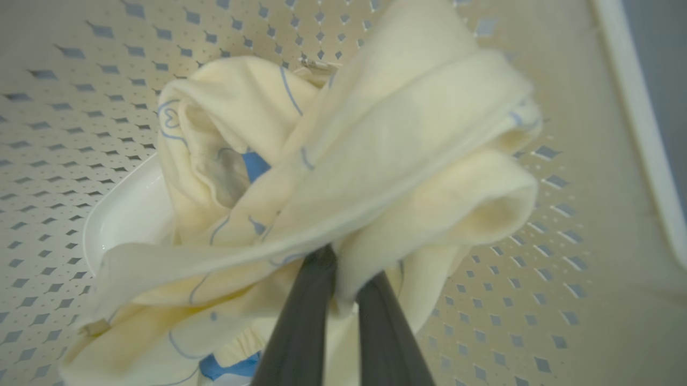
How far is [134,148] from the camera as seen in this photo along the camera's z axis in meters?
0.143

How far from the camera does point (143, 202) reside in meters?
0.181

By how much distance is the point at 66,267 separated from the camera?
0.165 metres

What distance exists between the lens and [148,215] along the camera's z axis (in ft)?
0.615

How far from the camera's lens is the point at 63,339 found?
0.506 ft

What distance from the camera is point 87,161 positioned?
0.409ft

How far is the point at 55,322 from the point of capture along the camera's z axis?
0.501ft

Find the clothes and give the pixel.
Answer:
(386, 161)
